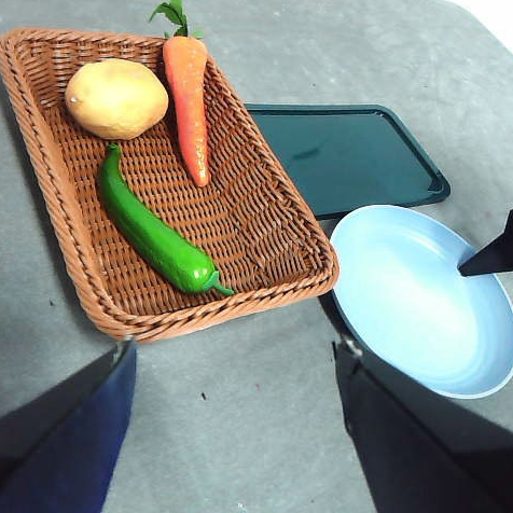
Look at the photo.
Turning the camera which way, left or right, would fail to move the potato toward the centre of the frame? Right.
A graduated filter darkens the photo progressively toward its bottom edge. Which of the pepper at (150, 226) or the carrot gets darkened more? The pepper.
